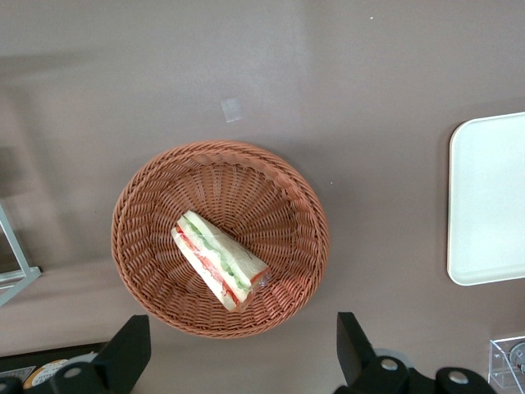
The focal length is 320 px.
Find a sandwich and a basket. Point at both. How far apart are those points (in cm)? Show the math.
Sandwich: at (232, 271), depth ~ 39.3 cm
Basket: at (238, 185), depth ~ 45.8 cm
Offset across the image ~ 11.0 cm
Depth offset = 45.8 - 39.3 = 6.5 cm
Distance = sqrt(offset across the image**2 + depth offset**2) = sqrt(11.0**2 + 6.5**2) = 12.8 cm
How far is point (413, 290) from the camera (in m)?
0.526
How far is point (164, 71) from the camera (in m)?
0.425
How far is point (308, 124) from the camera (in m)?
0.448
